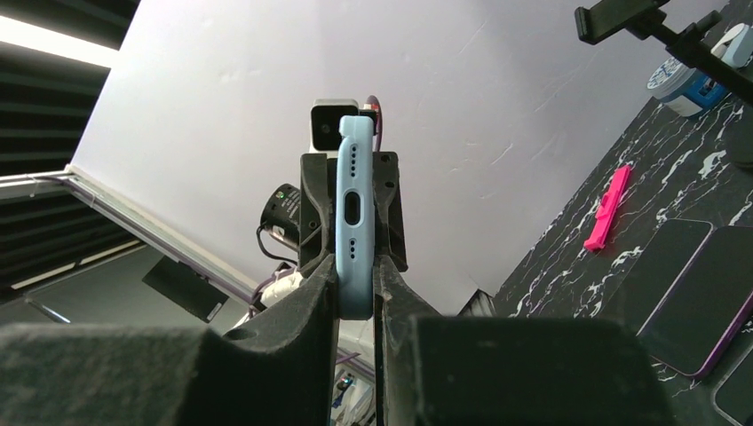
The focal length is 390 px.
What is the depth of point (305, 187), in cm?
28.9
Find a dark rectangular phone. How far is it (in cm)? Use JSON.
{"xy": [733, 394], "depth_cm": 28.3}
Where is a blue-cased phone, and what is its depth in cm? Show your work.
Pixel: (353, 209)
Edge pixels: (352, 319), (357, 117)
Size in pixels = √((357 − 352)² + (319 − 117)²) = 202 px
Real size ≈ 7.0 cm
Depth = focal length × real size / size in pixels = 390 × 7.0 / 202 = 13.5 cm
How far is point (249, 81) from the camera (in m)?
0.800
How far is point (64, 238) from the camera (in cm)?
376.1
